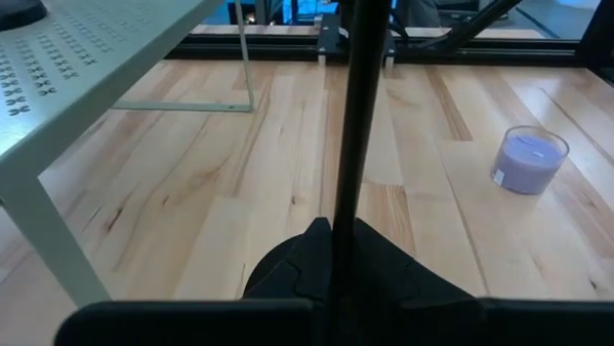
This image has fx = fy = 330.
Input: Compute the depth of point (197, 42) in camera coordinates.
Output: 60.4 cm from the camera.
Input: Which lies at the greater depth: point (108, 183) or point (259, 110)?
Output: Point (259, 110), by depth.
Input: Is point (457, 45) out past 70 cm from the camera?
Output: Nope
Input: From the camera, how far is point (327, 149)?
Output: I'd estimate 36.6 cm.
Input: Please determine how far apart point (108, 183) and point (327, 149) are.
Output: approx 22.7 cm
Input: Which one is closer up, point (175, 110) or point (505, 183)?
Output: It looks like point (505, 183) is nearer.
